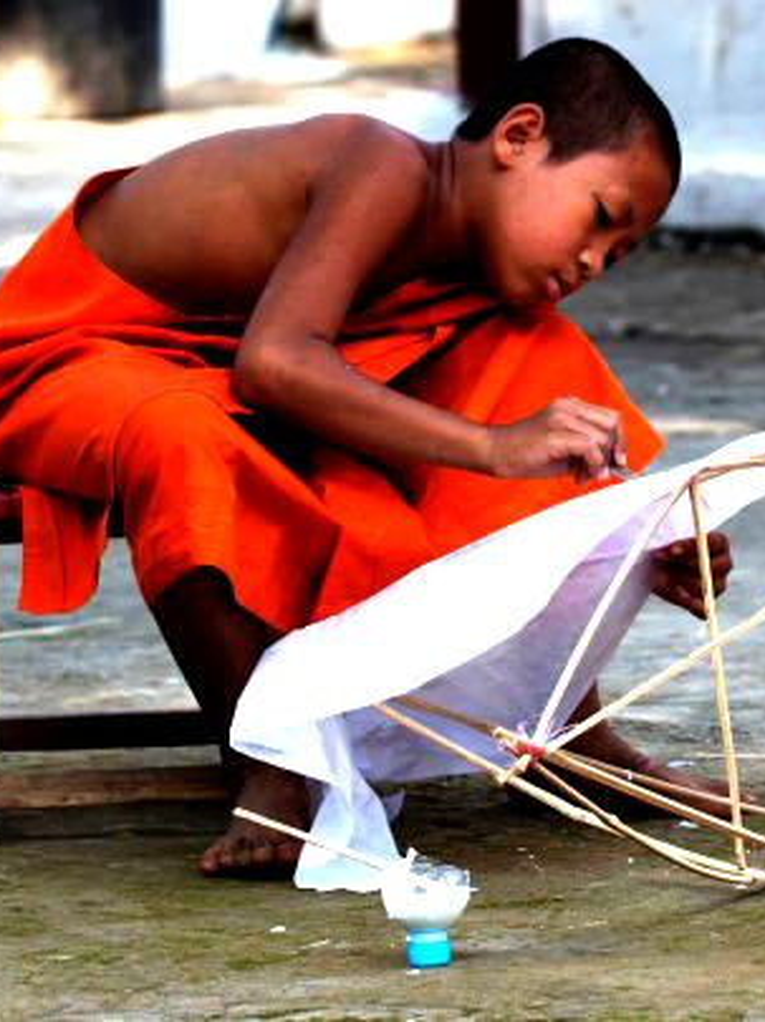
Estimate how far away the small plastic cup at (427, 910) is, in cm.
553.1
